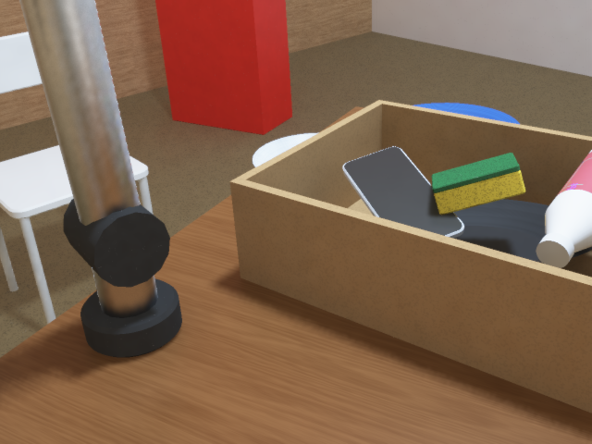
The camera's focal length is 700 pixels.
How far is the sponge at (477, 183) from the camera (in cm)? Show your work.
Physical size ≈ 8.5 cm
Edge pixels: (435, 195), (519, 172)
Size in the image = √((519 − 435)² + (195 − 172)²) = 87 px
Distance from the camera = focal length × physical size / size in the image = 700 × 8.5 / 87 = 68.4 cm
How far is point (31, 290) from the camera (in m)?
2.468
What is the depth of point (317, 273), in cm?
71.5
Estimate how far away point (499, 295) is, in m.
0.591
